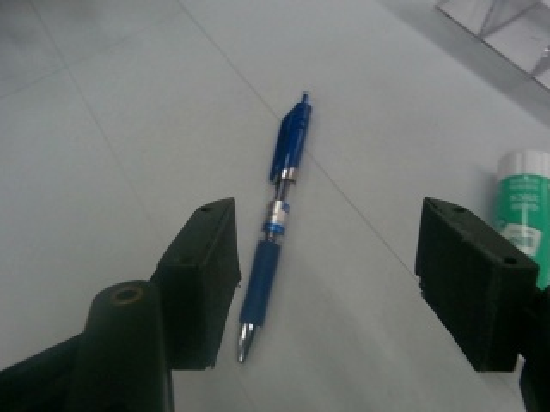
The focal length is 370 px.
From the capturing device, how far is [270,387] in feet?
0.533

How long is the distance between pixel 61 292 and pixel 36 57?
0.177m

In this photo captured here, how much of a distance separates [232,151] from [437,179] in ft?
0.373

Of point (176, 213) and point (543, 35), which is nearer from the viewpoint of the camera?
point (176, 213)

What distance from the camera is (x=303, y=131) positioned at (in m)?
0.207

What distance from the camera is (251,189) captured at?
20.4 centimetres

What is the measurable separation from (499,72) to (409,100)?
59 mm

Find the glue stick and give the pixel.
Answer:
(526, 210)

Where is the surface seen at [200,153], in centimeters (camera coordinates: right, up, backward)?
(-4.3, 3.0, -21.8)

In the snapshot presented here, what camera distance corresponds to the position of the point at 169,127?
0.229 m

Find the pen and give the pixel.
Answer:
[274, 230]

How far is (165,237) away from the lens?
7.81 inches

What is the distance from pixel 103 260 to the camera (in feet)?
0.644

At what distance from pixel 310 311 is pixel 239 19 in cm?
20.7

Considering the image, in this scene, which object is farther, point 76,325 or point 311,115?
point 311,115

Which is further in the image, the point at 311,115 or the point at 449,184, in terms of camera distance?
the point at 311,115

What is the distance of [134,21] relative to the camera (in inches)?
10.84

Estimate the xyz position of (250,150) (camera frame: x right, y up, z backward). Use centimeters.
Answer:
(-1.4, 3.2, -21.6)

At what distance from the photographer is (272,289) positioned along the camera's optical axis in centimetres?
18.0
